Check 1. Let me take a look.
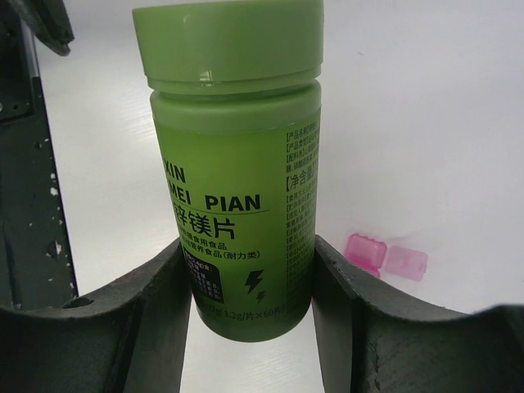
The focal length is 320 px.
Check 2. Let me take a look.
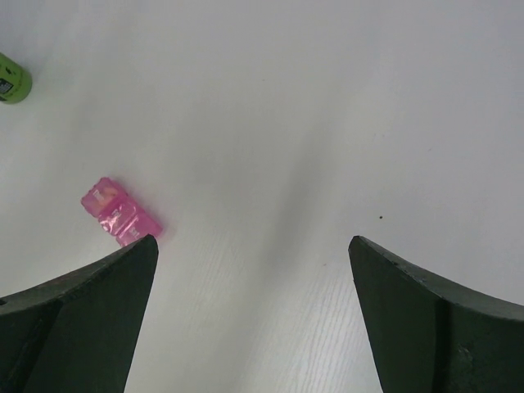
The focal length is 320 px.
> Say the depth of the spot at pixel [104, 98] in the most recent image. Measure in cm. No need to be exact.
38
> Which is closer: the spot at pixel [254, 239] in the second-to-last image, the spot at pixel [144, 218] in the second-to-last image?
spot at pixel [254, 239] in the second-to-last image
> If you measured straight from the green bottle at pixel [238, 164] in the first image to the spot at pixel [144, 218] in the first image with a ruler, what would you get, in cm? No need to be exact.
31
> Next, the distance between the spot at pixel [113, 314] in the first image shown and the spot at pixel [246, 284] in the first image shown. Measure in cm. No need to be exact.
5
